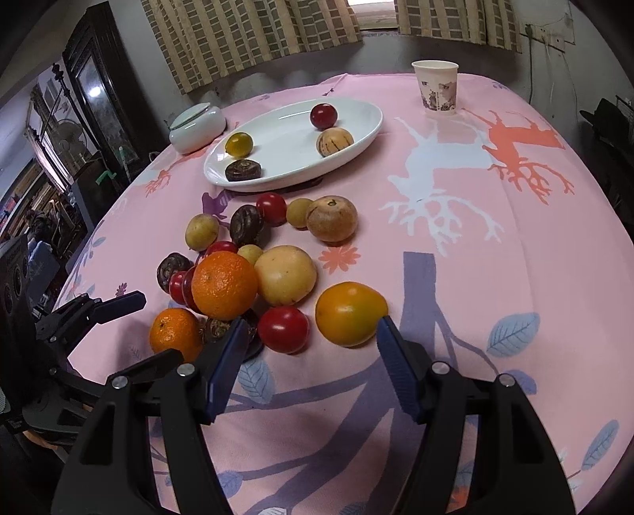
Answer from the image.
Depth of the spot at pixel [199, 403] from the viewer? Approximately 6.2 cm.
How far does the spot at pixel [263, 259] lie from the point of view of this shot? That's 16.9 cm.
Which is closer: the spot at pixel [207, 103], the spot at pixel [522, 234]? The nearer one is the spot at pixel [522, 234].
The spot at pixel [191, 122] is it farther from camera than the spot at pixel [408, 64]? nope
How far is it from the spot at pixel [352, 360] over to the spot at pixel [263, 259]? Roughly 9.0 cm in a straight line.
Work out how far the spot at pixel [352, 360] is from the camera's viewpoint. Depth: 14.0 cm.
